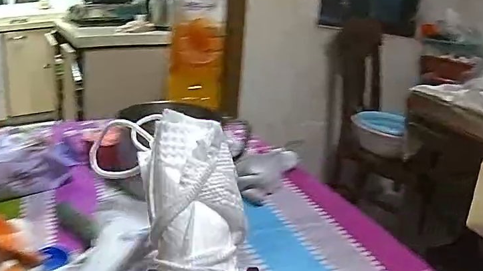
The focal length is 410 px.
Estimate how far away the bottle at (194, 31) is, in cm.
61.5
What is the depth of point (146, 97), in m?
1.722
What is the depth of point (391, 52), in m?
1.864
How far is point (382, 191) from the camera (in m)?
2.044
